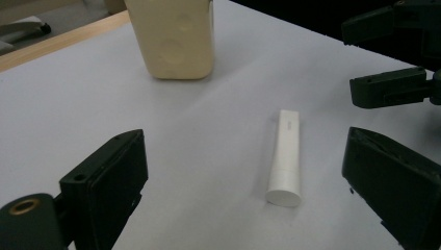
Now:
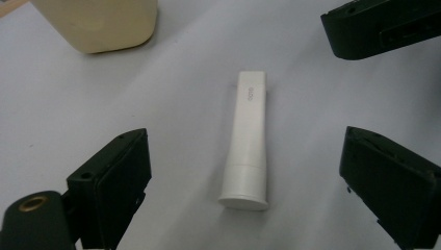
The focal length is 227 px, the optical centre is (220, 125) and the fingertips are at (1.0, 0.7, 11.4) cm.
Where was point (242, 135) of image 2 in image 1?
[284, 151]
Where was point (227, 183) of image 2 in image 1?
[273, 182]
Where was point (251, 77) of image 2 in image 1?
[289, 114]
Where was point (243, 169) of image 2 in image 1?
[286, 172]
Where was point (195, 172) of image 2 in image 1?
[243, 176]
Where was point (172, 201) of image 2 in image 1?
[225, 194]
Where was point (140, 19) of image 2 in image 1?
[207, 61]
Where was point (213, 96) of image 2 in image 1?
[256, 124]
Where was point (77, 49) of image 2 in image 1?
[151, 73]
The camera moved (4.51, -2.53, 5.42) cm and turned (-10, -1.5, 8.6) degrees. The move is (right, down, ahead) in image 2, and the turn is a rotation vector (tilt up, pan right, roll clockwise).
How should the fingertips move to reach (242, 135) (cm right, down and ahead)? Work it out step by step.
Match in image 1: (284, 151)
Lens distortion: small
Corrected for the turn = (284, 151) rotated by (10, 1.5, -8.6) degrees = (291, 101)
Parallax in x = 291 − 242 = 49 px
Pixels from centre = 291 − 220 = 71 px
Depth = (focal length × move right − pixels from centre × move ahead) / parallax = (227 × 4.51 − 71 × 5.42) / 49 = (1023.77 − 384.82) / 49 = 638.95 / 49 = 13.0 cm
Right of the camera = (x − centre x) × depth / focal length = (242 − 220) × 13.0 / 227 = 1.3 cm
Down from the camera = (y − centre y) × depth / focal length = (135 − 125) × 13.0 / 227 = 0.6 cm
Offset = (right, down, depth) − fingertips = (1.3, 0.6, 13.0) − (1.0, 0.7, 11.4) = (0.3, -0.1, 1.6) cm
Is that point where the fingertips would close? no
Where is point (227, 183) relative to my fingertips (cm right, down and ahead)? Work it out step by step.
Match in image 1: (273, 182)
Lens distortion: small
Corrected for the turn = (273, 182) rotated by (10, 1.5, -8.6) degrees = (283, 133)
Parallax in x = 283 − 227 = 56 px
Pixels from centre = 283 − 220 = 63 px
Depth = (focal length × move right − pixels from centre × move ahead) / parallax = (227 × 4.51 − 63 × 5.42) / 56 = (1023.77 − 341.46) / 56 = 682.31 / 56 = 12.2 cm
Right of the camera = (x − centre x) × depth / focal length = (227 − 220) × 12.2 / 227 = 0.4 cm
Down from the camera = (y − centre y) × depth / focal length = (183 − 125) × 12.2 / 227 = 3.1 cm
Offset = (right, down, depth) − fingertips = (0.4, 3.1, 12.2) − (1.0, 0.7, 11.4) = (-0.6, 2.4, 0.8) cm
Is that point where the fingertips would close? no
